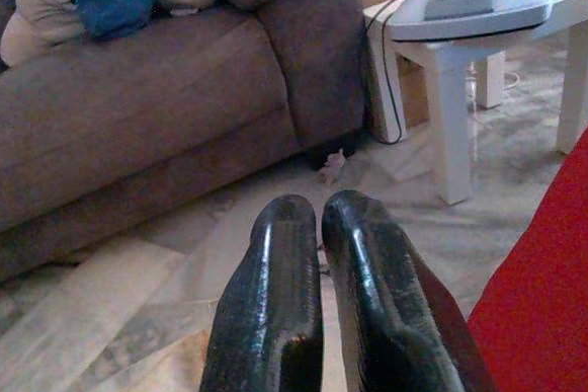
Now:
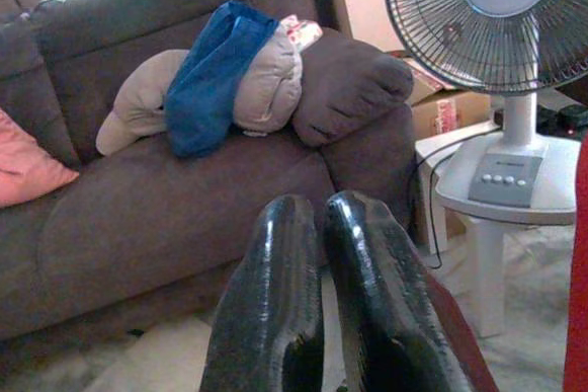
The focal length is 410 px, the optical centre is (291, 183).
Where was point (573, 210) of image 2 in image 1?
[540, 9]
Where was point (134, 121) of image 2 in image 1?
[42, 20]
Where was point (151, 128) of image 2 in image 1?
[65, 29]
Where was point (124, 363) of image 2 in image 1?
[58, 294]
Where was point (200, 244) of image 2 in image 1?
[129, 132]
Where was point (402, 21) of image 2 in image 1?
out of view
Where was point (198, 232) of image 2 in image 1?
[124, 116]
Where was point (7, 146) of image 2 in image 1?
out of view
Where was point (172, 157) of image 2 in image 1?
[88, 43]
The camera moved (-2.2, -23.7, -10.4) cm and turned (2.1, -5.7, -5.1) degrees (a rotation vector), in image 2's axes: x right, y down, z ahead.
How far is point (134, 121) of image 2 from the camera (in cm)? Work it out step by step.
In image 1: (42, 20)
Lens distortion: small
Without the rotation = (42, 20) rotated by (-2.1, 5.7, 5.1) degrees = (111, 27)
Parallax in y = 27 − 121 = -94 px
Pixels from centre = 27 − 183 = -156 px
Depth = (focal length × move down − pixels from centre × move ahead) / parallax = (410 × (-23.7) − (-156) × (-10.4)) / (-94) = (-9717 − 1622.4) / (-94) = -11339.4 / (-94) = 120.6 cm
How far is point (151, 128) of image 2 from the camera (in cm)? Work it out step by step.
In image 1: (65, 29)
Lens distortion: small
Without the rotation = (65, 29) rotated by (-2.1, 5.7, 5.1) degrees = (131, 36)
Parallax in y = 36 − 128 = -92 px
Pixels from centre = 36 − 183 = -147 px
Depth = (focal length × move down − pixels from centre × move ahead) / parallax = (410 × (-23.7) − (-147) × (-10.4)) / (-92) = (-9717 − 1528.8) / (-92) = -11245.8 / (-92) = 122.2 cm
